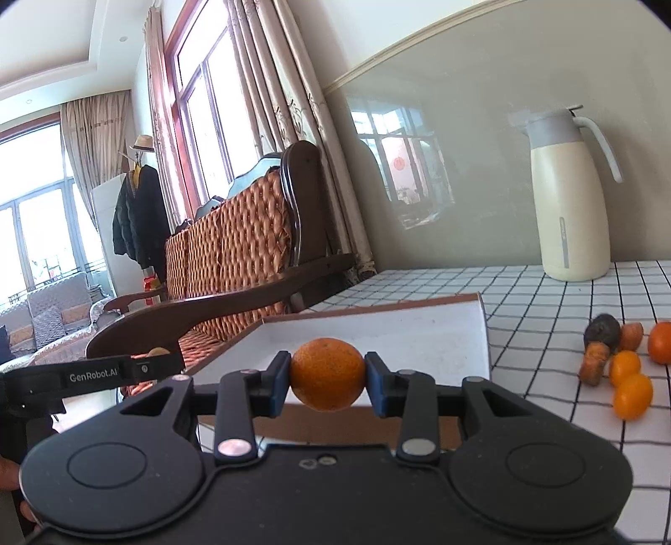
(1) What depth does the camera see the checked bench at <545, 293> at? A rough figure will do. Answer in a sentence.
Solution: From the lens, the checked bench at <545, 293> is about 39 cm away.
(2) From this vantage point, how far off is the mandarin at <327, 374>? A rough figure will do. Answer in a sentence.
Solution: The z-distance from the camera to the mandarin at <327, 374> is 12 cm.
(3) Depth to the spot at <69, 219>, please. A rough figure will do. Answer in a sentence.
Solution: Measured from the camera, the spot at <69, 219> is 262 cm away.
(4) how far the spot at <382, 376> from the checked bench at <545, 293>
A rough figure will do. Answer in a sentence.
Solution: In the real scene, the spot at <382, 376> and the checked bench at <545, 293> are separated by 42 cm, point to point.
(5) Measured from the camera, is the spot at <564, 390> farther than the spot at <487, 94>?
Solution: No.
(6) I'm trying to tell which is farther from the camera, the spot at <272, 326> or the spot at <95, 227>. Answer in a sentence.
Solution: Ranking the spot at <272, 326> and the spot at <95, 227> by depth, the farther comes out as the spot at <95, 227>.
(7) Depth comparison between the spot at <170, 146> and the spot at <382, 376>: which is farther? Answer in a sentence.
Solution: Of the pair the spot at <170, 146> and the spot at <382, 376>, the one farther out is the spot at <170, 146>.
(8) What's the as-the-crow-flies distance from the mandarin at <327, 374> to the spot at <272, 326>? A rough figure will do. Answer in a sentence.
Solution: The 3D distance between the mandarin at <327, 374> and the spot at <272, 326> comes to 38 cm.
